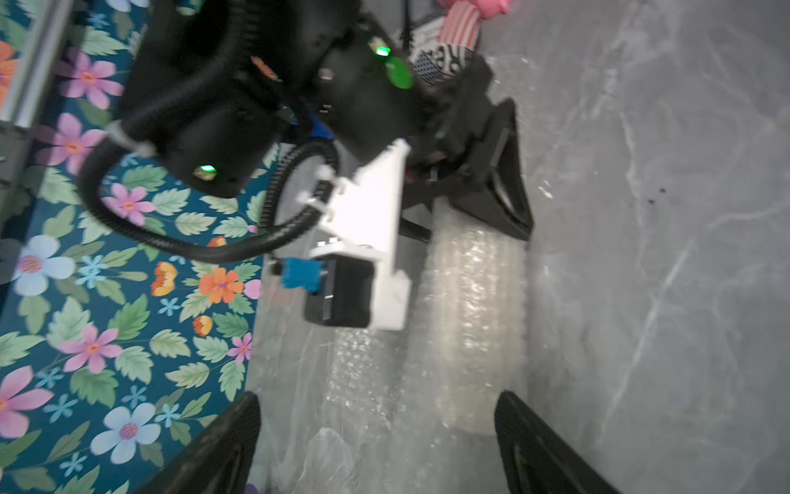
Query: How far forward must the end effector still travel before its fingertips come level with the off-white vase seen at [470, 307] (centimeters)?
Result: Roughly 8.7 centimeters.
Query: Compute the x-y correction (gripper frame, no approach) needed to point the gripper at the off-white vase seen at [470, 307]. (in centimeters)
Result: Right by 5.9 centimeters; down by 2.9 centimeters.
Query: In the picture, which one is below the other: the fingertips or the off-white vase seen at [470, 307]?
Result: The fingertips.
